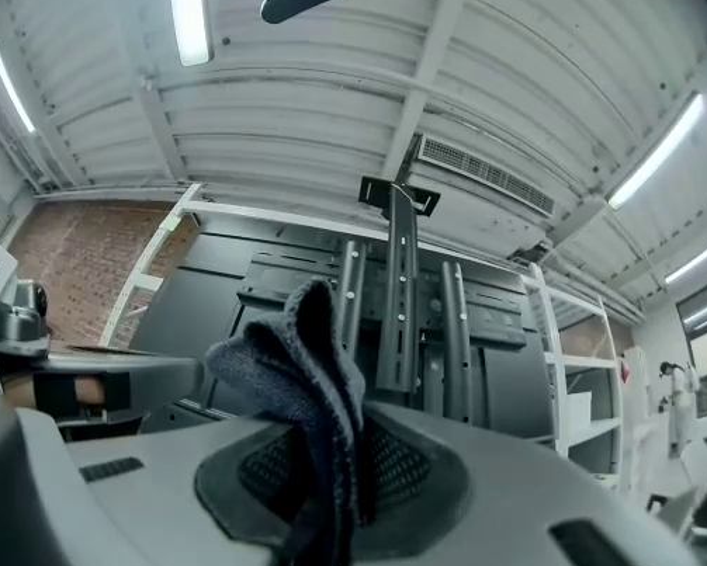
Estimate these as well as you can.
Input: Depth to the surface at (401, 152), please. Don't use digits.
Output: One hundred thirty-eight centimetres.
Input: Depth to the surface at (298, 122), please. Don't use digits.
Output: One hundred forty-three centimetres.
Input: Depth to the surface at (281, 177), please. Don't use digits.
Output: One hundred eighty-six centimetres.
Input: Depth to the surface at (515, 292), please. Don't use digits.
Output: Sixty-four centimetres.
Input: Depth to the surface at (198, 358), please. Don't use digits.
Output: Thirty-seven centimetres.
Input: Depth to the surface at (495, 156), please. Don't use digits.
Output: One hundred thirty-nine centimetres.
Input: How far off is the surface at (422, 346) from whoever took this picture? Don't use digits.
Output: Forty-two centimetres.
